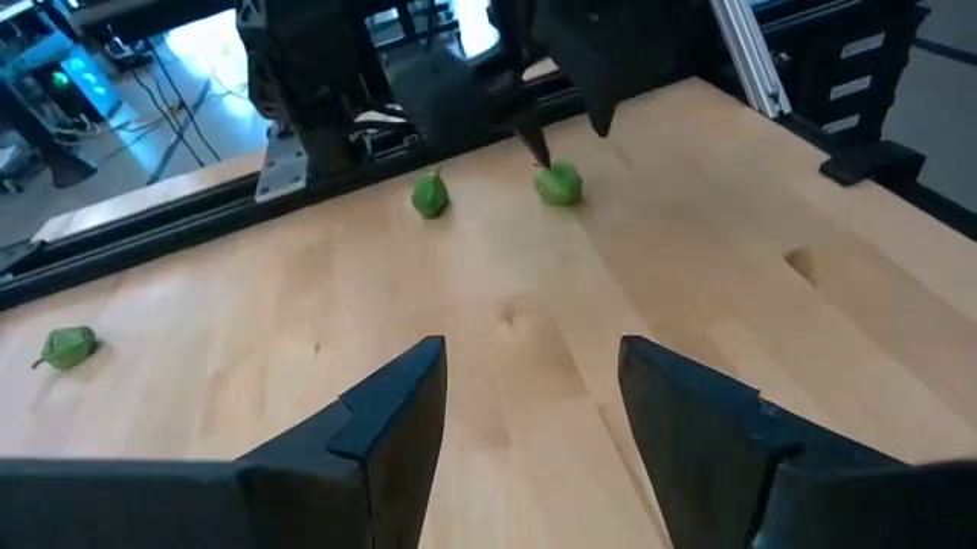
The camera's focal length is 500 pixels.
how far ahead of the gripper tips is the small elongated green toy vegetable at x=69, y=343 along its axis roughly 237 millimetres
Estimate the left/right move needed to align the gripper with the small elongated green toy vegetable at x=69, y=343. 335 millimetres to the left
